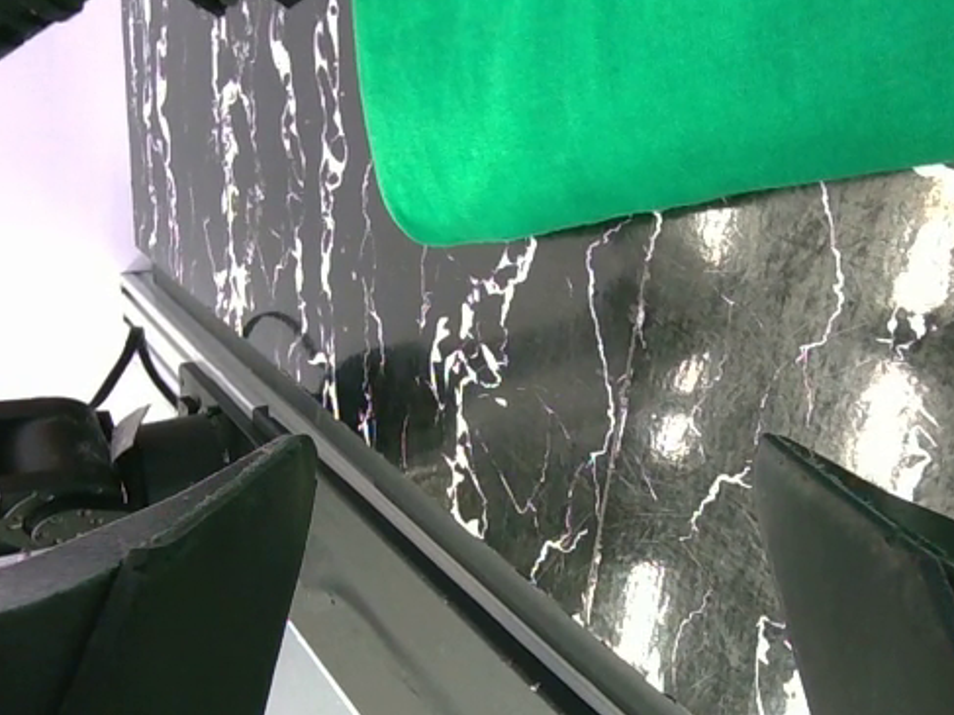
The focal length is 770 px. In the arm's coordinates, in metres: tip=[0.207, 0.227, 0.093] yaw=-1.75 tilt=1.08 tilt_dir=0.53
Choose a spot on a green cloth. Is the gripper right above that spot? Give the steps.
Green cloth: at (592, 47)
Spot straight below the gripper: (773, 401)
Error right in the image ≈ -0.026 m
Error up in the image ≈ 0.087 m
Image right, in the arm's axes = (cos(yaw), sin(yaw)) = (cos(-1.75), sin(-1.75)) = (-0.178, -0.984)
Image up, in the arm's axes = (-sin(yaw), cos(yaw)) = (0.984, -0.178)
Move = error right × image right + error up × image up = -0.026 × (-0.178, -0.984) + 0.087 × (0.984, -0.178) = (0.090, 0.010) m
Target = tip + move = (0.207, 0.227) + (0.090, 0.010) = (0.297, 0.237) m
Length of the move = √(0.090² + 0.010²) = 0.091 m
Lined up (within 0.02 m)? 0.091 ≥ 0.02, so no
